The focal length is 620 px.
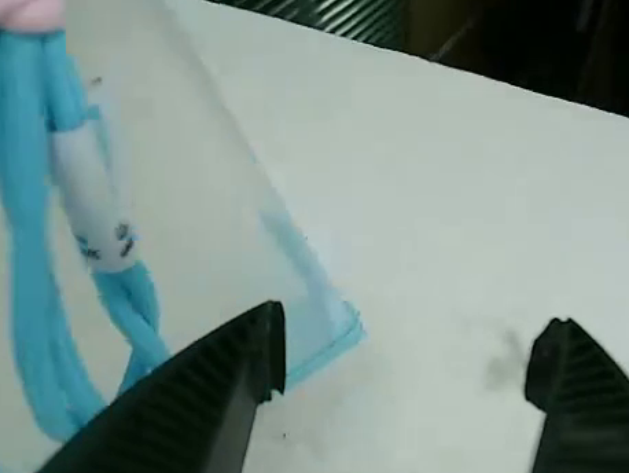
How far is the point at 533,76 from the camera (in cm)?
164.3

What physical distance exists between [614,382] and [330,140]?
0.315 m

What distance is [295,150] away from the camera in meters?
0.404

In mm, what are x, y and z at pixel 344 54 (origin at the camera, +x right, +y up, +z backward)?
(23, 141, -478)

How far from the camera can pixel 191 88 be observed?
463 mm

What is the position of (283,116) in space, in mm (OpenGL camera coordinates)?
(-22, 84, -432)

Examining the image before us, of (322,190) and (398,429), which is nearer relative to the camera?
(398,429)

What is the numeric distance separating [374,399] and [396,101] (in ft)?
0.747

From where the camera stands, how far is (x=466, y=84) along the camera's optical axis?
0.432 meters

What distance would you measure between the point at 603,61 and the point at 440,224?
2.975ft

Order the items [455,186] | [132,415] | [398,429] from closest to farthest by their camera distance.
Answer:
[132,415], [398,429], [455,186]

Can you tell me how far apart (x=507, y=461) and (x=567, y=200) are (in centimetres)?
16.1

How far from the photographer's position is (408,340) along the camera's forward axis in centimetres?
29.6

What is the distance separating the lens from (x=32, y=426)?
0.937 feet

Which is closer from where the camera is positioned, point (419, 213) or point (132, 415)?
point (132, 415)

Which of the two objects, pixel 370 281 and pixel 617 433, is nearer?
pixel 617 433

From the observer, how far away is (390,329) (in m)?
0.302

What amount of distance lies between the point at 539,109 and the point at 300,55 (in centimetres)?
18.6

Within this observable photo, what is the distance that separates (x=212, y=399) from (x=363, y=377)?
0.646 feet

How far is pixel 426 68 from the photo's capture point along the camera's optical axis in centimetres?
45.3

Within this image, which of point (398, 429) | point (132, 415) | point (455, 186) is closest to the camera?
point (132, 415)

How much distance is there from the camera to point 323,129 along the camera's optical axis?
41.6cm

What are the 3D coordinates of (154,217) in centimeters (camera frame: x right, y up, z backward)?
(-9.5, 1.1, -36.8)
